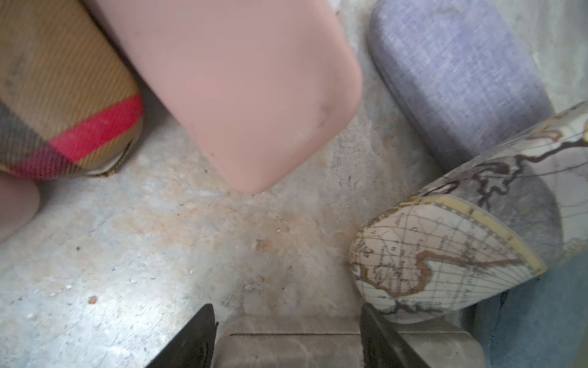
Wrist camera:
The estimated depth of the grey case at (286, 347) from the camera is 4 inches.
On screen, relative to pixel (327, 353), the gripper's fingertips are higher.
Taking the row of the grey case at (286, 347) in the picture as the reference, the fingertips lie above it.
